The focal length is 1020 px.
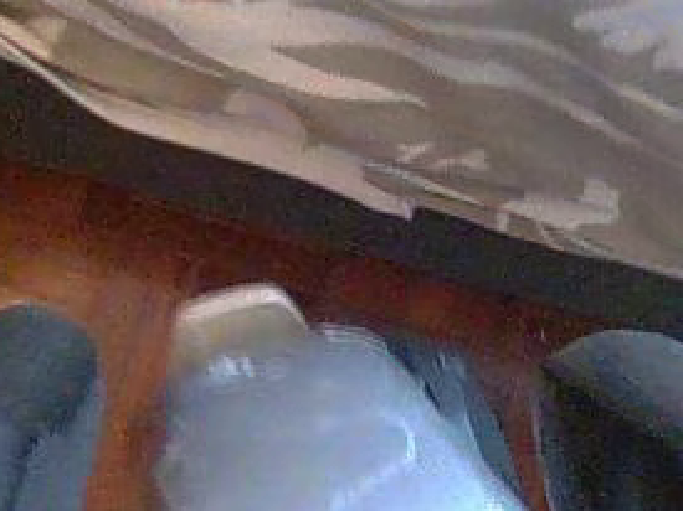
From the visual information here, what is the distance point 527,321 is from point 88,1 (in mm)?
393

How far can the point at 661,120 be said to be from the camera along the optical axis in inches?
11.87

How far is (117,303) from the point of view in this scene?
0.569 m

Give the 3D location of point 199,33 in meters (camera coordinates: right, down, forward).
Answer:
(-0.043, -0.066, 0.301)

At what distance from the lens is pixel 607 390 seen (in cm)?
9.0

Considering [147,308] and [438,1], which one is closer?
[438,1]

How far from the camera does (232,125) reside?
364 millimetres

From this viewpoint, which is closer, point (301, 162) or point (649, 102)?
point (649, 102)

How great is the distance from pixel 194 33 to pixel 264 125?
0.063 meters

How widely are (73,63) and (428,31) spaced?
0.407ft

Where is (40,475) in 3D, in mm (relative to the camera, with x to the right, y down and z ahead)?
(-22, 16, 71)

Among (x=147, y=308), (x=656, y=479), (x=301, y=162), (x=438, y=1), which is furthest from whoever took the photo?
(x=147, y=308)

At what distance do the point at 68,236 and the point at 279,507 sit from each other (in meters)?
0.447

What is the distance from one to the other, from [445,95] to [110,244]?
30.8cm

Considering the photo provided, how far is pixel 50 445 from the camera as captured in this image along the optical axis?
0.247ft

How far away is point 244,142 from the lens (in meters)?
0.377

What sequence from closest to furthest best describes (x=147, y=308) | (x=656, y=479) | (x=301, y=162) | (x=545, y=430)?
(x=656, y=479), (x=545, y=430), (x=301, y=162), (x=147, y=308)

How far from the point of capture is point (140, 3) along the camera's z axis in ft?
0.951

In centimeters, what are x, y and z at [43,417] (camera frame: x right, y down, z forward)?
(-2.3, 1.3, 7.5)

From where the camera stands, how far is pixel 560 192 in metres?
0.369

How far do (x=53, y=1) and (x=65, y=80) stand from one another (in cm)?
5.2

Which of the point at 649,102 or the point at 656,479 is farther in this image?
the point at 649,102

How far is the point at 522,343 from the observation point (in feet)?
2.029
